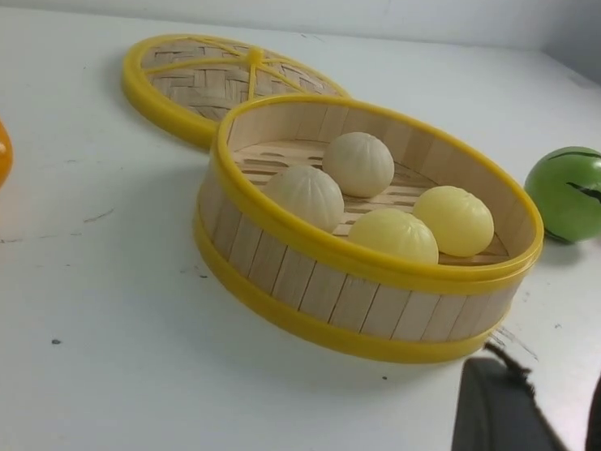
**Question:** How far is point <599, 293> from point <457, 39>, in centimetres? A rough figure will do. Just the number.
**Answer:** 60

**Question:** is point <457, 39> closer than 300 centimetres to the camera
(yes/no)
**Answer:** Yes

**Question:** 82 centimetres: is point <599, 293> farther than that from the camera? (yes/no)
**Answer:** No

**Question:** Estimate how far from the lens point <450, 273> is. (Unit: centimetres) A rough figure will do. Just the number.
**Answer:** 41

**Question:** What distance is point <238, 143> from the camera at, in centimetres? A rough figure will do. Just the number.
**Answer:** 52

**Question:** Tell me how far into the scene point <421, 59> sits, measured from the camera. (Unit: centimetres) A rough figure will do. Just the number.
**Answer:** 98

